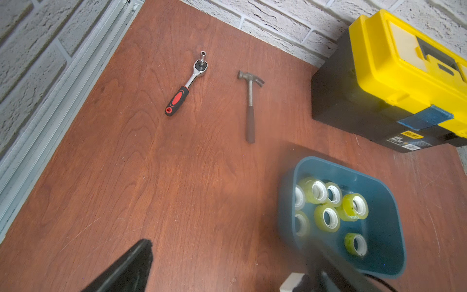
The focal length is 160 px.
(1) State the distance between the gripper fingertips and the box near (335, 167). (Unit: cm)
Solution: 31.0cm
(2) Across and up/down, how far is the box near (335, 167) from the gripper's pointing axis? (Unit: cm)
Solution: right 20.9cm, then down 8.7cm
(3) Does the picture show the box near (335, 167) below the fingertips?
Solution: no
